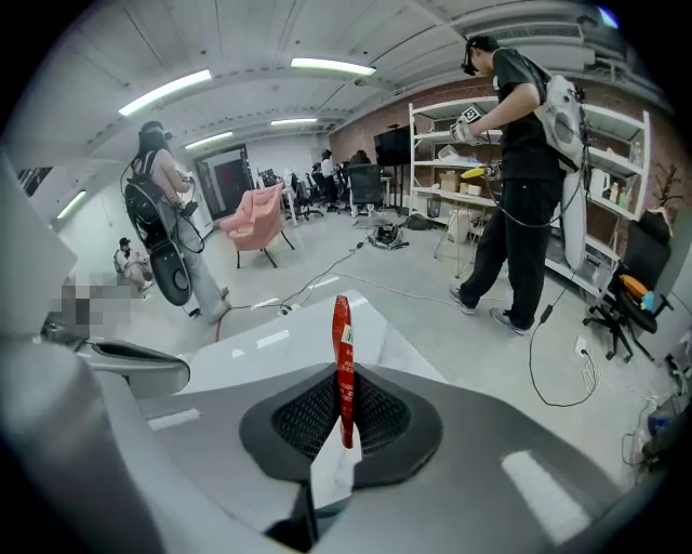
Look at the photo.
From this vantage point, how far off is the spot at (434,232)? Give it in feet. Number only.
7.3
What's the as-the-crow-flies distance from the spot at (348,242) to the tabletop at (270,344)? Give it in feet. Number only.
6.0
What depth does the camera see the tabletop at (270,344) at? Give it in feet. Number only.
1.4
